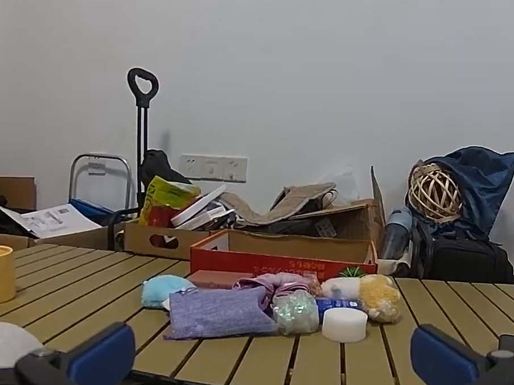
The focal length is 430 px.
To decrease the gap between the white round sponge and the purple cloth pouch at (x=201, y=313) by moving only the white round sponge, do I sweep it right or left in the image?
Left.

If motion from the purple cloth pouch's position to the white round sponge's position continued one more equal step, would it end up to the left or right of the white round sponge?
Right.

From the camera's own point of view, is the yellow plush toward its right or left?
Right.

